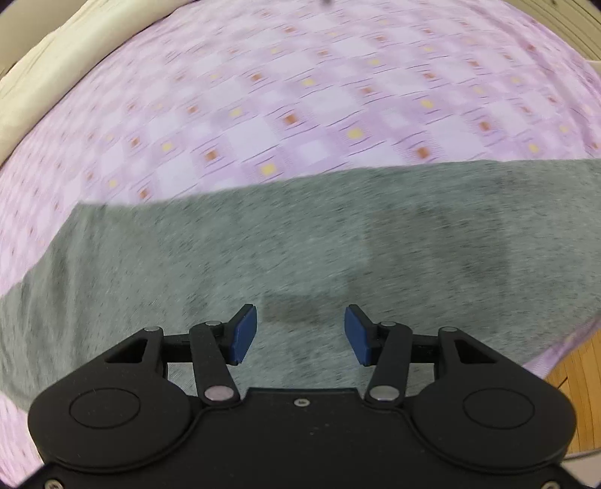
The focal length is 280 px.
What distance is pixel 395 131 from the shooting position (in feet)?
0.746

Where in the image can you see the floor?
[571,361]

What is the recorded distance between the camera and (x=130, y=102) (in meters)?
0.317

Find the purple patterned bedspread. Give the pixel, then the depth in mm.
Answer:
(300,94), 258 mm

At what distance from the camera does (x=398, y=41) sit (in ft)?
0.883

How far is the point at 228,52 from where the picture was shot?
308 millimetres

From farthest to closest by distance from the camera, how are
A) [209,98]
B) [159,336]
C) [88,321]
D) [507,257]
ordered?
[209,98] > [88,321] > [507,257] > [159,336]

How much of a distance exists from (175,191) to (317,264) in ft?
0.495

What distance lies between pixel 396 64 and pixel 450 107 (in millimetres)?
82

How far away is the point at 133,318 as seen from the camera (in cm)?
20.5

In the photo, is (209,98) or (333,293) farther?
(209,98)

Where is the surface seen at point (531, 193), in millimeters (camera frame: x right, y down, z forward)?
(199, -46, 181)

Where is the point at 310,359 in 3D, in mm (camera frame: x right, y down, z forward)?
(4, 72, 171)

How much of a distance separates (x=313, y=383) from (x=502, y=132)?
0.281 metres

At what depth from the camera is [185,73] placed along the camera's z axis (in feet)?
1.016

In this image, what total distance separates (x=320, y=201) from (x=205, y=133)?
0.488 feet

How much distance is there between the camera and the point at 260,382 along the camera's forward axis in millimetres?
170

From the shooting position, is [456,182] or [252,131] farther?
[252,131]

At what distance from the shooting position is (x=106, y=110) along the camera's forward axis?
328mm
